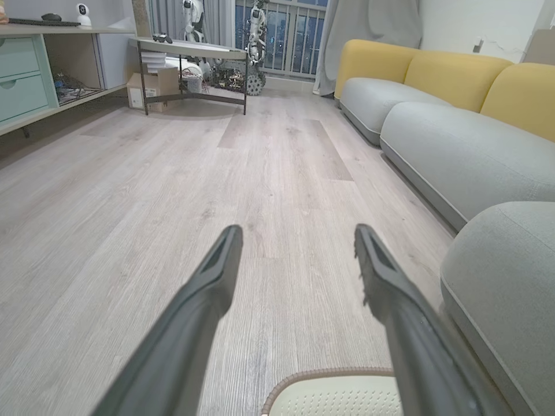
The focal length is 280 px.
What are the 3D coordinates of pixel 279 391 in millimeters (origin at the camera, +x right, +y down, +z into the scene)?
(3, 263, 410)

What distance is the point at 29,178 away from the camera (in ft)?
3.74

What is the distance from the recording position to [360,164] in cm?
156.7

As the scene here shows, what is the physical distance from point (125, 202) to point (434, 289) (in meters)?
1.06

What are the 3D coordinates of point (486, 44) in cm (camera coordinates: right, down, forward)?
(157.0, -124.1, 190.4)

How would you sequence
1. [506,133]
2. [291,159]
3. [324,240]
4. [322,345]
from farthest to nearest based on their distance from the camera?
1. [291,159]
2. [506,133]
3. [324,240]
4. [322,345]

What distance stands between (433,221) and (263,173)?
777 mm

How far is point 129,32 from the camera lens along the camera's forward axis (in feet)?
6.08

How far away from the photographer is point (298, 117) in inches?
91.91

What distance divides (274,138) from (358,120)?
70.4cm

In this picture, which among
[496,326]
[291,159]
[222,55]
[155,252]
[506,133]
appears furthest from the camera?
[222,55]

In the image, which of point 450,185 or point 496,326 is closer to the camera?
point 496,326

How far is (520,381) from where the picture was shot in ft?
1.42

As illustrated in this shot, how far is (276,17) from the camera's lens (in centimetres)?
325.7

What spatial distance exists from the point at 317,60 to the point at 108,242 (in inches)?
133.94

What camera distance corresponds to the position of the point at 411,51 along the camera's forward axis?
246.6 cm

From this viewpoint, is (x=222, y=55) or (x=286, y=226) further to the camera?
(x=222, y=55)

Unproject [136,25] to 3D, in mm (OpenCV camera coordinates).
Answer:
(-1129, -1463, 2281)

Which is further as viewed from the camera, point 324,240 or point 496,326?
point 324,240

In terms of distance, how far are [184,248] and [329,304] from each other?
452mm

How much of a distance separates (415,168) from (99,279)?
126.6 centimetres

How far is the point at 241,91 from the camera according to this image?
2.95 meters

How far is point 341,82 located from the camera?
2.72m
